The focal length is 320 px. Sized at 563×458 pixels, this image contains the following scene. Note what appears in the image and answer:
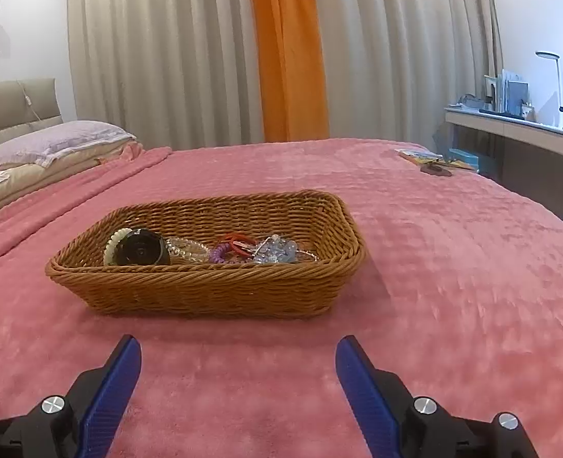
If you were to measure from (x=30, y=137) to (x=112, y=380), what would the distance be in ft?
4.05

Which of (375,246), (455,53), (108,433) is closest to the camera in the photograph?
(108,433)

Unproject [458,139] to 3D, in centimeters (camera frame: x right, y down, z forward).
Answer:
(123.0, -63.5, 188.9)

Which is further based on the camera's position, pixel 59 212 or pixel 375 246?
pixel 59 212

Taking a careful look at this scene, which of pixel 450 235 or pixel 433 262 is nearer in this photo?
pixel 433 262

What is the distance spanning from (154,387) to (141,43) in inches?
89.10

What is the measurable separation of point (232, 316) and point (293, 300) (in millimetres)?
58

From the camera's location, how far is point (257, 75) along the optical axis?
73.19 inches

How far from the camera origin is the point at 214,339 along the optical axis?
23.5 cm

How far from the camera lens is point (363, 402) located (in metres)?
0.09

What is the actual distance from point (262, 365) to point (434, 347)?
0.432ft

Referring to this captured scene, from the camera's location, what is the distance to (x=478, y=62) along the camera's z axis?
172.5 cm

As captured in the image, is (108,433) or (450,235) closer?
(108,433)

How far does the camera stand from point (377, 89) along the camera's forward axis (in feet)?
6.17

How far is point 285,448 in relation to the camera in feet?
0.47

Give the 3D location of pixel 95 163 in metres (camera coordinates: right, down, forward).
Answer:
(-0.729, -0.279, 1.093)

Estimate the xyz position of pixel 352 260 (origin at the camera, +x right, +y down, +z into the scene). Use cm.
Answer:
(5.1, 2.1, 22.3)

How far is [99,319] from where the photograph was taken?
0.846ft

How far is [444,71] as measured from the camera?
5.839 ft

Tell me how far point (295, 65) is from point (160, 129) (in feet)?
3.25

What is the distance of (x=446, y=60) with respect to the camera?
174.7 centimetres

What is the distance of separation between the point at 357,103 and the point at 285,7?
785mm

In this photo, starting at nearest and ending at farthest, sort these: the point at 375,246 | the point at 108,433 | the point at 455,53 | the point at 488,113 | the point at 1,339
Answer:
the point at 108,433
the point at 1,339
the point at 375,246
the point at 488,113
the point at 455,53
